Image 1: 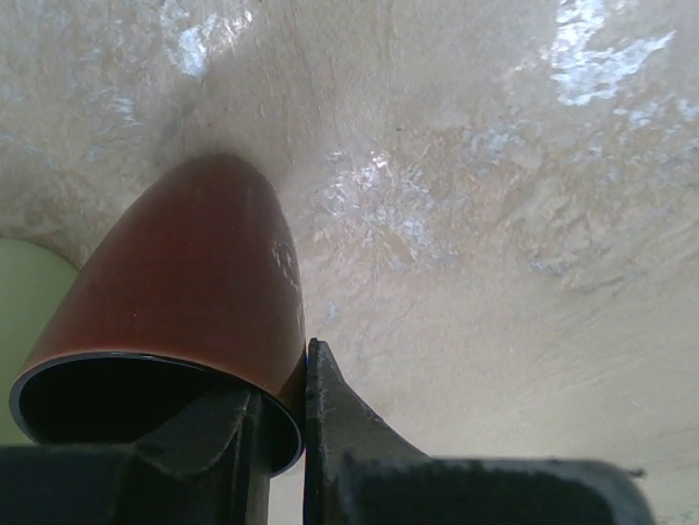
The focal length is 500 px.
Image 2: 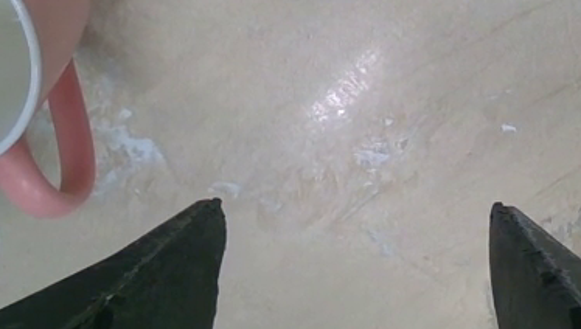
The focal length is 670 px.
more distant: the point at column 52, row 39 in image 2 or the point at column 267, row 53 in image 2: The point at column 267, row 53 in image 2.
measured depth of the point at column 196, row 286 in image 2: 13 cm.
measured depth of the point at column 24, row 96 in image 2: 20 cm.
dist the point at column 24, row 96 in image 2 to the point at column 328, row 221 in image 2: 17 cm.
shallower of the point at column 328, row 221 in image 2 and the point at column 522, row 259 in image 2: The point at column 522, row 259 in image 2.
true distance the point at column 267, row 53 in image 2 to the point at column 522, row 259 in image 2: 20 cm.
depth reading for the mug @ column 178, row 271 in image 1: 11 cm.
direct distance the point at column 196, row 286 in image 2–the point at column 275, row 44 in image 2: 17 cm.
